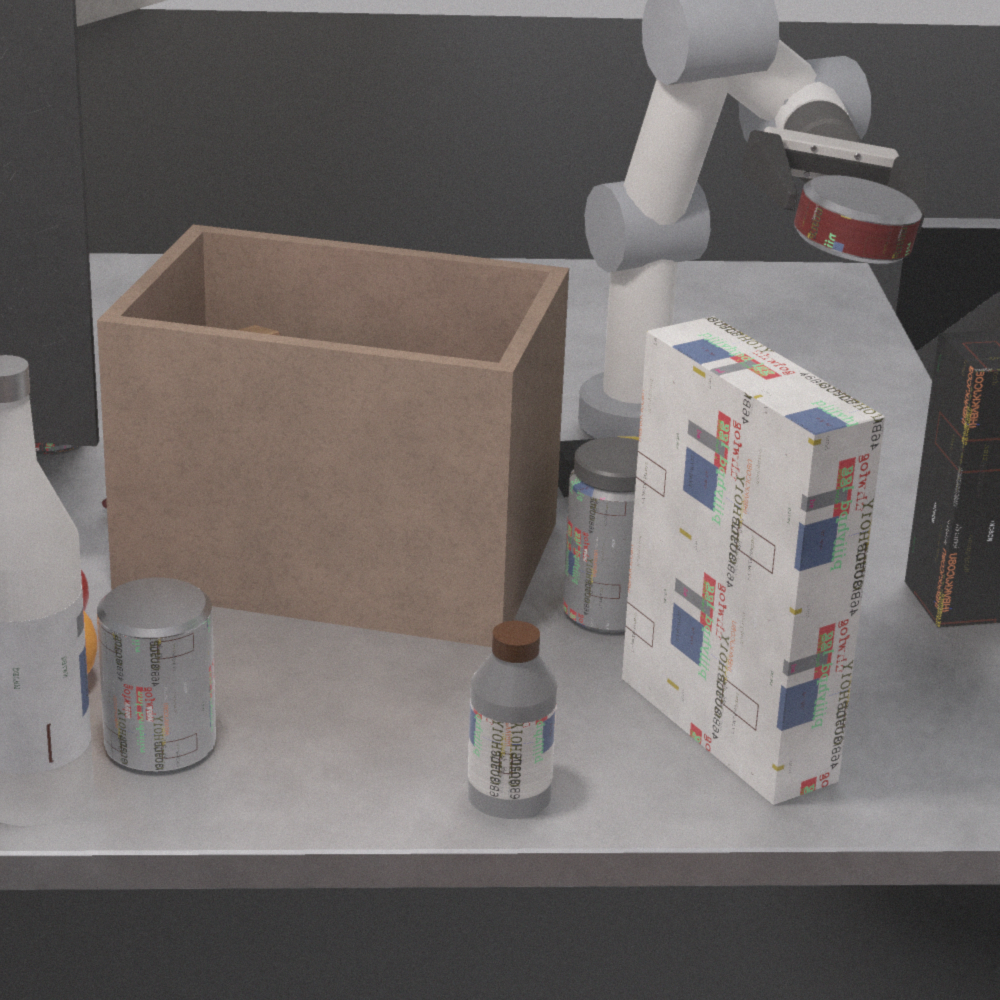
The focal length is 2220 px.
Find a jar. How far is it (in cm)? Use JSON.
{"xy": [600, 533], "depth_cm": 159.1}
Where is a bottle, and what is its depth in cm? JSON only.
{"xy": [512, 726], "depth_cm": 139.1}
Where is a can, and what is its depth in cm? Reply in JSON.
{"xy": [857, 219], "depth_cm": 152.1}
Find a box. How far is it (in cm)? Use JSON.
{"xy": [749, 553], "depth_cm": 140.7}
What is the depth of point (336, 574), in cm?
161.1
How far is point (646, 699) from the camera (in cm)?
155.5
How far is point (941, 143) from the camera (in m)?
5.216
